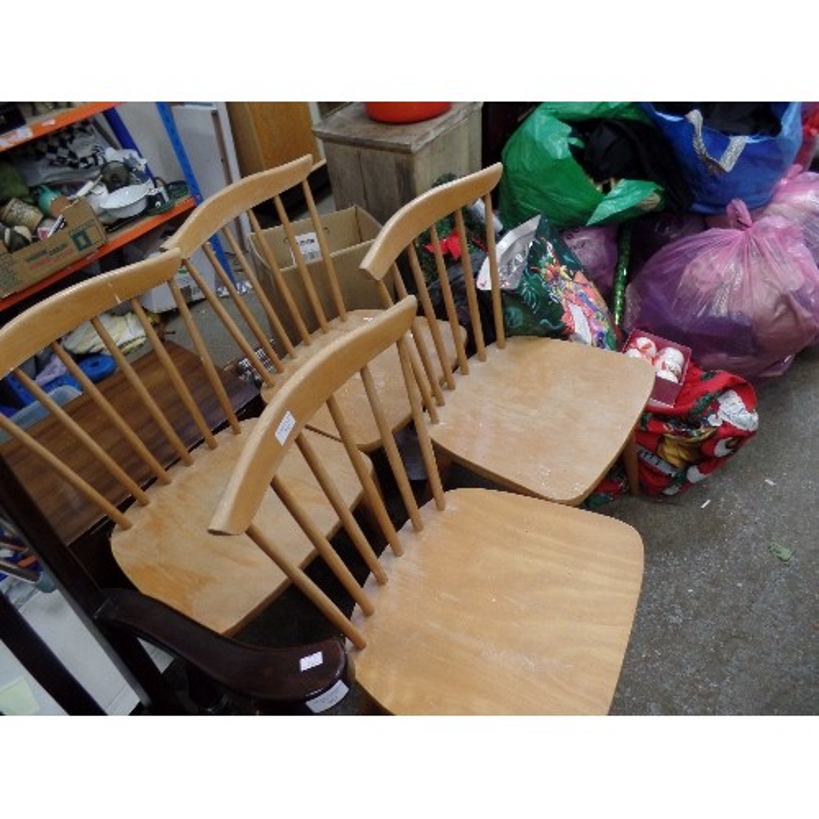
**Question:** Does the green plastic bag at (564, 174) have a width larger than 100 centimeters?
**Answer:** No

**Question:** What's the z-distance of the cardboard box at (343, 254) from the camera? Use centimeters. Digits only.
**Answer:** 198

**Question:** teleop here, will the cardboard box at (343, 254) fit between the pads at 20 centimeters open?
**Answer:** No

